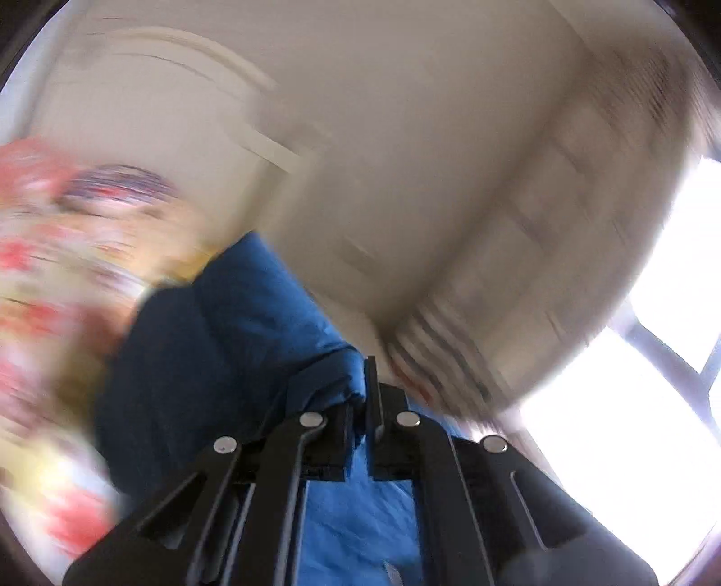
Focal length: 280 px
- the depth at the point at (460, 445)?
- 7.0 centimeters, roughly.
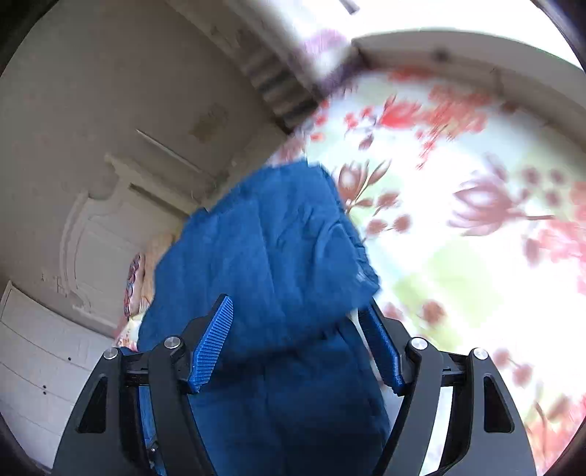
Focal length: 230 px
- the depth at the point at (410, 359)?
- 6.6 centimeters, roughly.
